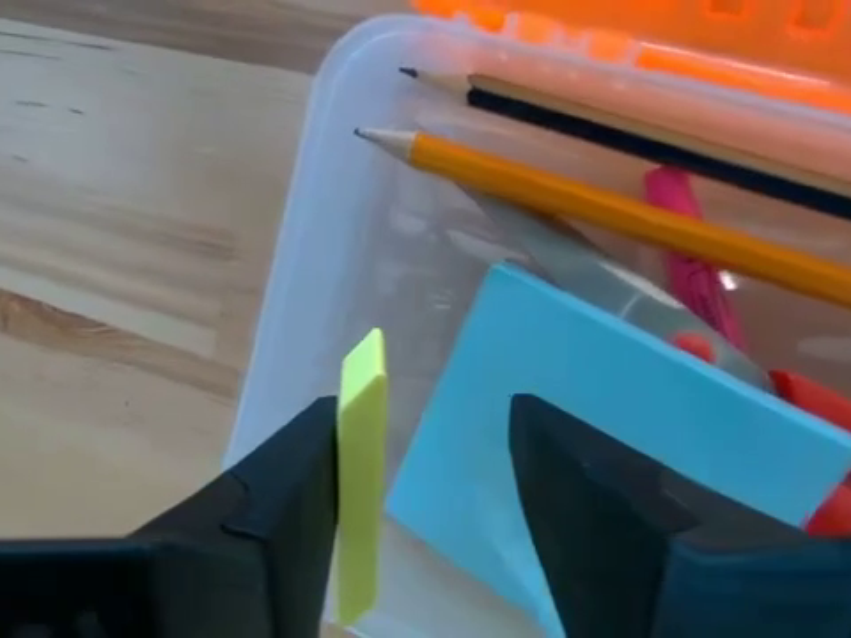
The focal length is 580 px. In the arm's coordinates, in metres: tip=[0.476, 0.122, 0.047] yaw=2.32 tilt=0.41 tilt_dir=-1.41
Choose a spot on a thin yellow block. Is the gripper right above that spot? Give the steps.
Thin yellow block: pixel (360, 470)
Going straight down, the gripper lands at: (462, 385)
Error right in the image ~ -0.008 m
Error up in the image ~ -0.005 m
Image right, in the arm's axes = (cos(yaw), sin(yaw)) = (cos(2.32), sin(2.32)) = (-0.681, 0.732)
Image up, in the arm's axes = (-sin(yaw), cos(yaw)) = (-0.732, -0.681)
Move = error right * image right + error up * image up = -0.008 * (-0.681, 0.732) + (-0.005) * (-0.732, -0.681) = (0.009, -0.002) m
New position = tip + move = (0.476, 0.122) + (0.009, -0.002) = (0.485, 0.120) m
Distance to move = sqrt(0.009**2 + (-0.002)**2) = 0.009 m
Lined up (within 0.02 m)? 0.009 < 0.02, so yes
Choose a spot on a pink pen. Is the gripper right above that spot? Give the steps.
Pink pen: pixel (699, 289)
Going straight down, the gripper lands at: (462, 385)
Error right in the image ~ 0.049 m
Error up in the image ~ 0.024 m
Image right, in the arm's axes = (cos(yaw), sin(yaw)) = (cos(2.32), sin(2.32)) = (-0.681, 0.732)
Image up, in the arm's axes = (-sin(yaw), cos(yaw)) = (-0.732, -0.681)
Move = error right * image right + error up * image up = 0.049 * (-0.681, 0.732) + 0.024 * (-0.732, -0.681) = (-0.051, 0.020) m
New position = tip + move = (0.476, 0.122) + (-0.051, 0.020) = (0.425, 0.142) m
Distance to move = sqrt((-0.051)**2 + 0.020**2) = 0.055 m
Lined up (within 0.02 m)? 0.055 >= 0.02, so no
